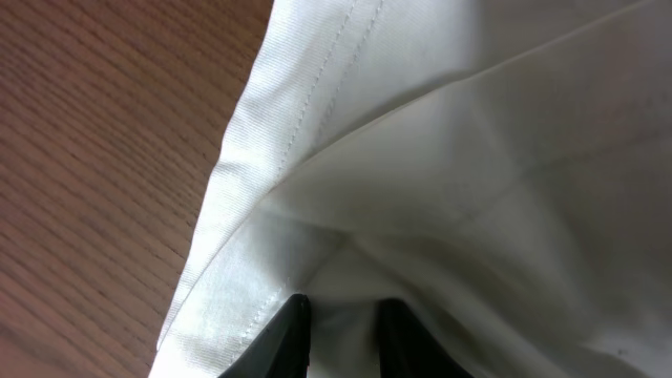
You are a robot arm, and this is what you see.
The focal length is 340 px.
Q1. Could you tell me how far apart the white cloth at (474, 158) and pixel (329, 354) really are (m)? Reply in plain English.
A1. Close to 0.069 meters.

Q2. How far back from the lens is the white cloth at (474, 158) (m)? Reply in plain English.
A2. I'd estimate 0.087 meters.

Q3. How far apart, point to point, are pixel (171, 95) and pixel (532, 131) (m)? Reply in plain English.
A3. About 0.097 meters.

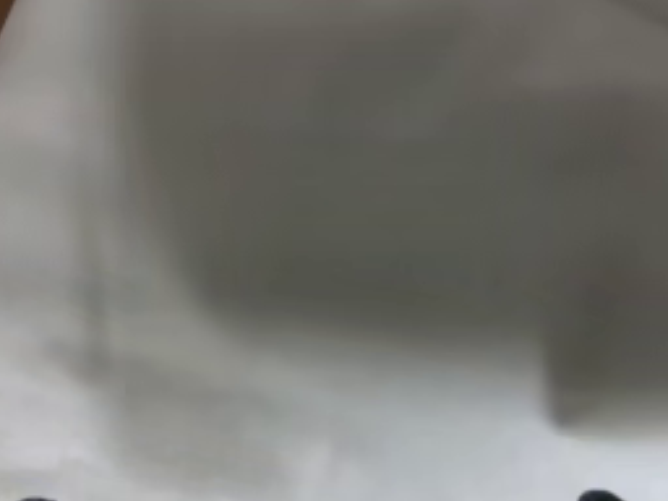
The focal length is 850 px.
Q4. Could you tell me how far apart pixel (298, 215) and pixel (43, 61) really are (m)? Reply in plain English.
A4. Close to 0.049 meters.

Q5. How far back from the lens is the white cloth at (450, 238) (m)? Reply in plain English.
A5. I'd estimate 0.134 meters.

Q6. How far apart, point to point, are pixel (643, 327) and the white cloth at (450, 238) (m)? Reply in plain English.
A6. About 0.033 meters.

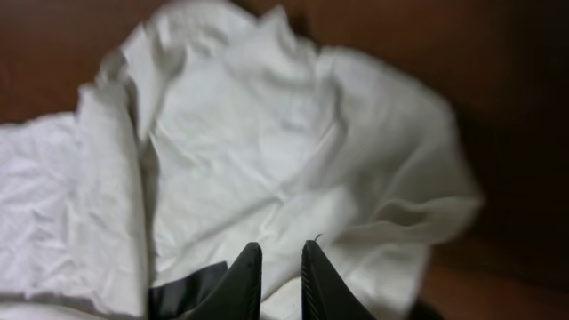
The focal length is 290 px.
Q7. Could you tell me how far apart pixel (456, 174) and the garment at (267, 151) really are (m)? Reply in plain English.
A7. Close to 0.100 meters.

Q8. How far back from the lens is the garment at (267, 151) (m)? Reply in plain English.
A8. I'd estimate 0.174 meters.

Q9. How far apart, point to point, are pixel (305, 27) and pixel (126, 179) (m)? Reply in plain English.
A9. About 0.163 meters.

